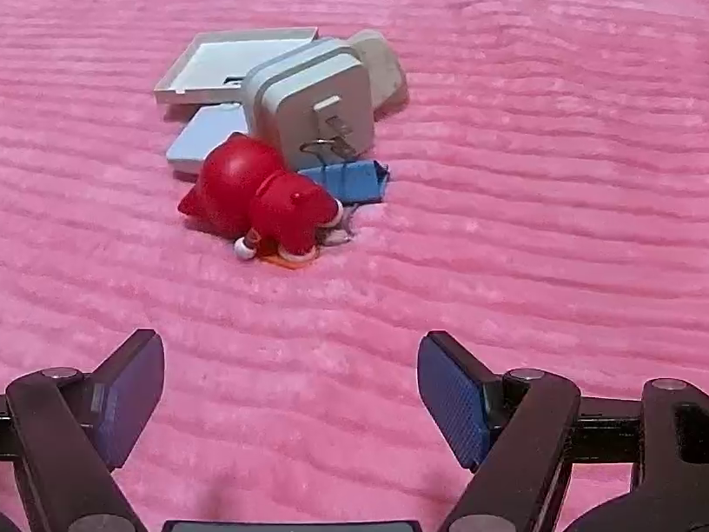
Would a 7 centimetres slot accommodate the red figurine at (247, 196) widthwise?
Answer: yep
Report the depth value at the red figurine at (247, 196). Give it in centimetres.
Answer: 29.9 centimetres
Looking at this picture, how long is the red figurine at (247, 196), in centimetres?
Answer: 6.7 centimetres
